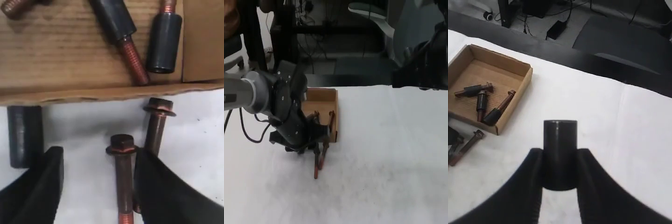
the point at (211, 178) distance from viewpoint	17.7cm.
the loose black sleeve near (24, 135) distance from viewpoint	11.8cm.
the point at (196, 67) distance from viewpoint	15.0cm.
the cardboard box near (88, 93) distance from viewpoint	11.4cm.
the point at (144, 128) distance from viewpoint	15.6cm.
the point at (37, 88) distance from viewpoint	13.0cm.
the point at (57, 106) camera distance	13.6cm.
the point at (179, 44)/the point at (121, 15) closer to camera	The point at (121, 15).
